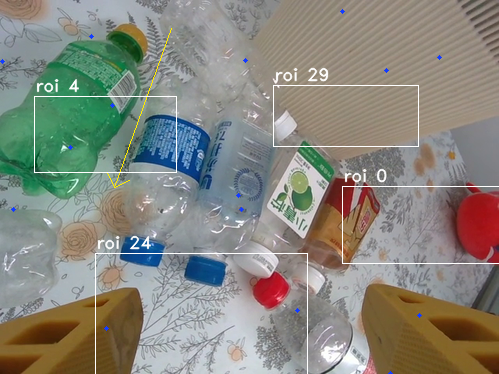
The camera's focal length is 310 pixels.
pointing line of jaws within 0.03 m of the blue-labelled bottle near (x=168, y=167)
No
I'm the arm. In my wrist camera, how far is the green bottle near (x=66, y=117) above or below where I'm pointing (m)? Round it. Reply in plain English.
Looks like 0.03 m up.
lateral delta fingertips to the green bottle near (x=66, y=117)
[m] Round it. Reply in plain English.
About 0.12 m left, I think.
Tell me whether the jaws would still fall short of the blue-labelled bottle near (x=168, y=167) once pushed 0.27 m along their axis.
No
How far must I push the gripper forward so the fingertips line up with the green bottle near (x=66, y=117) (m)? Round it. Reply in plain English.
I'd say 0.12 m.
